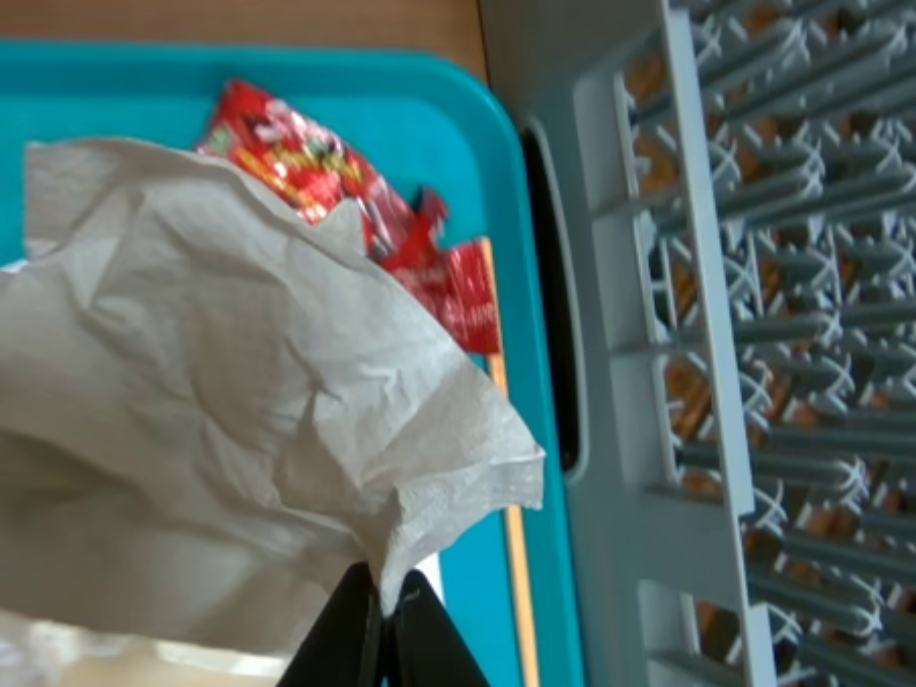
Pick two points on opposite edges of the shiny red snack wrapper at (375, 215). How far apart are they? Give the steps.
True size ≈ 12.4 cm
Edges: (222, 101), (495, 304)
Size in the image = √((495 − 222)² + (304 − 101)²) = 340 px
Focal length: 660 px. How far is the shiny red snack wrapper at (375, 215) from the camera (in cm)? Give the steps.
Depth = focal length × true size / size in the image = 660 × 12.4 / 340 = 24.1 cm
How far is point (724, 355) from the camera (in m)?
0.203
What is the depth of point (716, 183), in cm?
30.5
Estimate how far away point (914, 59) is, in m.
0.342
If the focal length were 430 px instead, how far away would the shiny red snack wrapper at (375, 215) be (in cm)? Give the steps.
Depth = focal length × true size / size in the image = 430 × 12.4 / 340 = 15.7 cm
